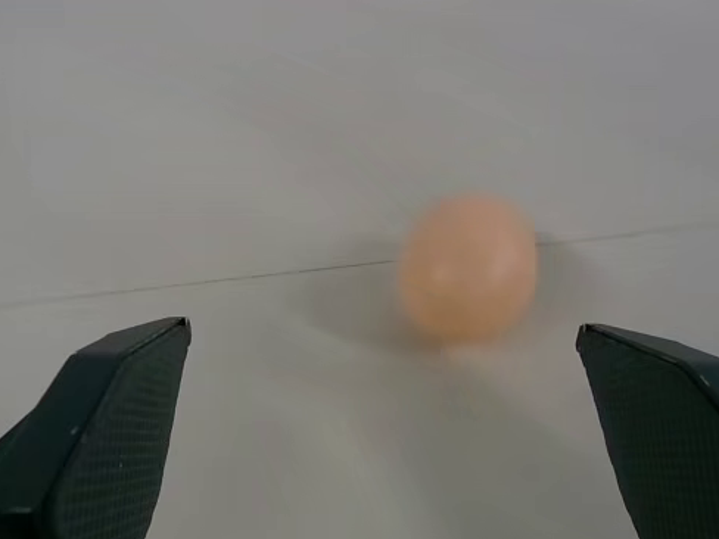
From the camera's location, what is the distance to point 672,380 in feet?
0.24

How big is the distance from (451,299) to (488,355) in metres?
0.02

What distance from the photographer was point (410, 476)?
0.13 meters

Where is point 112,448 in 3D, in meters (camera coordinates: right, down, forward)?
(-0.029, 0.021, 0.066)

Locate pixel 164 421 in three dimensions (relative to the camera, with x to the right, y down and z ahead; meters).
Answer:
(-0.030, 0.023, 0.086)

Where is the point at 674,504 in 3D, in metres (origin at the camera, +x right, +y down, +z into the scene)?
(0.040, 0.030, 0.073)

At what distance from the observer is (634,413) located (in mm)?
83

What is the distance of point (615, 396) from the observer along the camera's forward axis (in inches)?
3.49

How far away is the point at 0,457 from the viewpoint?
0.06m

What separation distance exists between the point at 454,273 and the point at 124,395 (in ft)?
0.35

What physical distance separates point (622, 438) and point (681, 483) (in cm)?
1.5

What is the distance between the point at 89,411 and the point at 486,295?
0.11 meters

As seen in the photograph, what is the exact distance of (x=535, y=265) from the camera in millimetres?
167

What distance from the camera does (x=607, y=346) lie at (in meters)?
0.09

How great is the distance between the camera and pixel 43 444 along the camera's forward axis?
5.9cm

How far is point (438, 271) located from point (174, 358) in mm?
91

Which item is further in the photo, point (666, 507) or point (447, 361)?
point (447, 361)

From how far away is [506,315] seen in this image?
6.19 inches

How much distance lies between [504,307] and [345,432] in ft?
0.18
